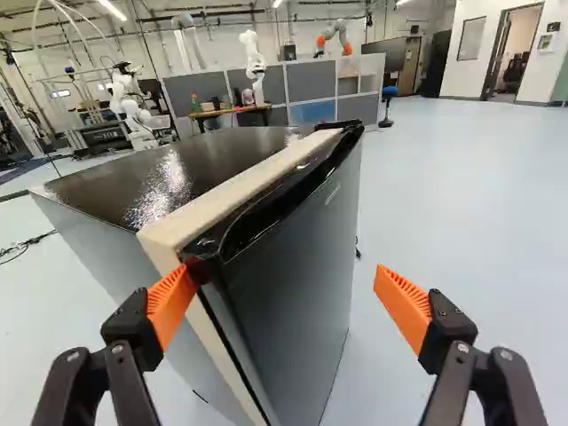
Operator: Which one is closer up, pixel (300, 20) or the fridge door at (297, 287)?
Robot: the fridge door at (297, 287)
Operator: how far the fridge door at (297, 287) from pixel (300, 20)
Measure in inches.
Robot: 368.7 in
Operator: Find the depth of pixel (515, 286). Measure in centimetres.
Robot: 102.3 cm
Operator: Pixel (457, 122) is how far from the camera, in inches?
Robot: 162.5 in
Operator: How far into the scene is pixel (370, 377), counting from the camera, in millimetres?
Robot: 706 mm
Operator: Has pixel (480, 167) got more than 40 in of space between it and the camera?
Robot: yep
